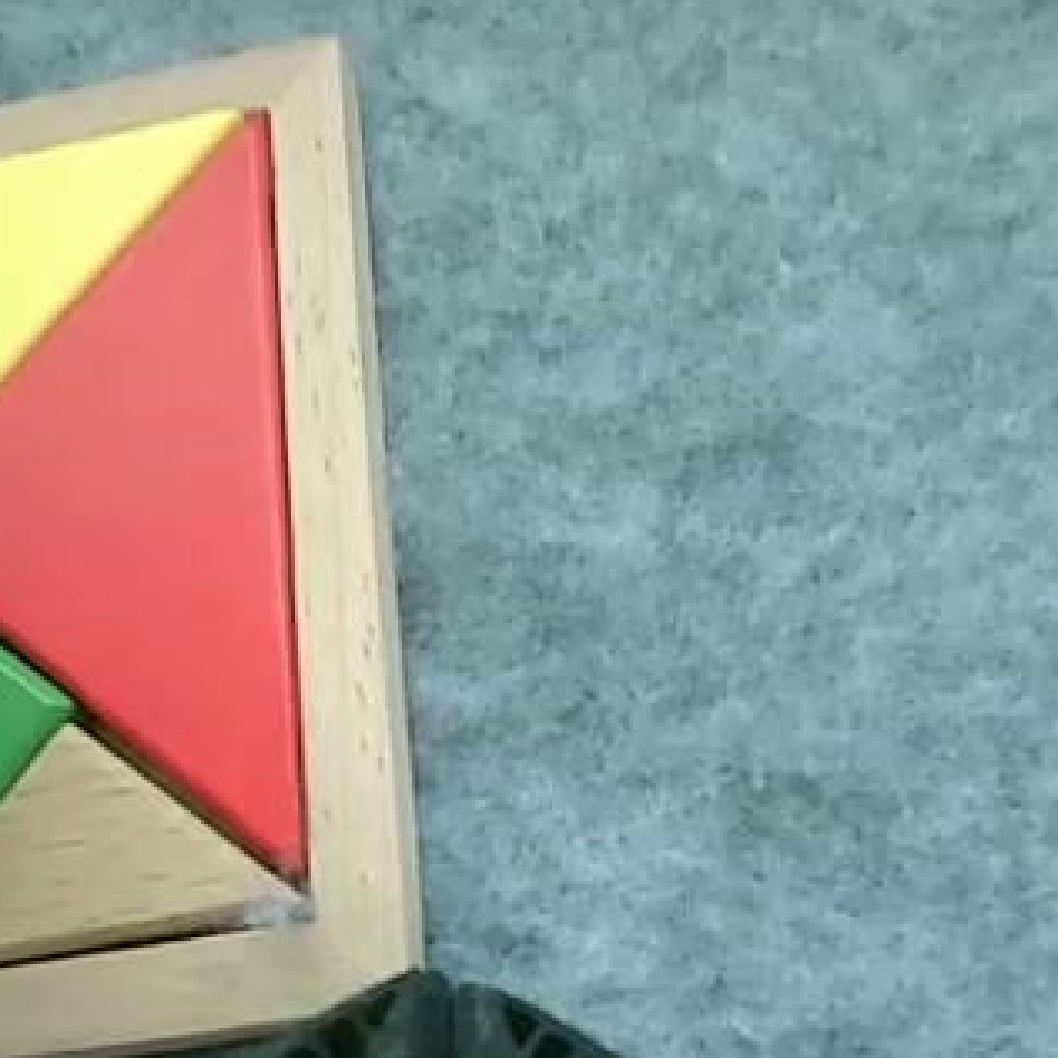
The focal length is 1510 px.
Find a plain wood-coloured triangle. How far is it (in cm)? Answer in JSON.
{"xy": [92, 862], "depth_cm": 15.2}
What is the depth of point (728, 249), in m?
0.171
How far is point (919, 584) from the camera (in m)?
0.154
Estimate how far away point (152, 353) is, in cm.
16.9
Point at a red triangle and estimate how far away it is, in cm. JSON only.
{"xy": [98, 513], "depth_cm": 16.4}
